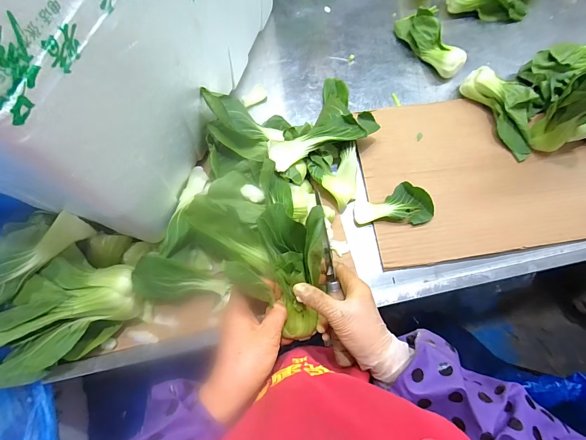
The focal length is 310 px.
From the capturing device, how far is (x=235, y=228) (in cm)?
41.5

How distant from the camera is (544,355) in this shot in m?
1.089

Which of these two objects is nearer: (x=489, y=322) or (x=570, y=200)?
(x=570, y=200)

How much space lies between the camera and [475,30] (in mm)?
583

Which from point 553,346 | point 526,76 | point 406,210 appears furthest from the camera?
point 553,346

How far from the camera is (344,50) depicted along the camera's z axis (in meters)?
0.580

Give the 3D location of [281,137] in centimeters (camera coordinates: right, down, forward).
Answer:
(-1.7, -12.8, 47.0)

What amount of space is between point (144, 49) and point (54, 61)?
3.79 inches

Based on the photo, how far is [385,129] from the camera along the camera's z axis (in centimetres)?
51.7

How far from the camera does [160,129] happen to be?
35.3 centimetres

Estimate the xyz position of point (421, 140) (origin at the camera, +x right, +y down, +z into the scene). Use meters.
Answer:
(0.223, -0.138, 0.520)

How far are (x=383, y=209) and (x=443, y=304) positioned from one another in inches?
30.16

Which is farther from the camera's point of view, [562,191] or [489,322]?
[489,322]

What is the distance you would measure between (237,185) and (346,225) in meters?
0.181

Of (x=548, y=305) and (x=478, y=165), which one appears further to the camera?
(x=548, y=305)

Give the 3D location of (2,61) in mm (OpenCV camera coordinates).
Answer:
(-165, -91, 177)

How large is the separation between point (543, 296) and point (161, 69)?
4.479 feet

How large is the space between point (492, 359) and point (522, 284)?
11.35 inches

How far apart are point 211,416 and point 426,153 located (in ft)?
1.562

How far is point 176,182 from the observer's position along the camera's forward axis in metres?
0.447

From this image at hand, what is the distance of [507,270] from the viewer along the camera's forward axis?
1.465 feet

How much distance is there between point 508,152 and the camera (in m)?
0.503

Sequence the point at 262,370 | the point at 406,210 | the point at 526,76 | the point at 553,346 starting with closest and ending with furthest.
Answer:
1. the point at 262,370
2. the point at 406,210
3. the point at 526,76
4. the point at 553,346
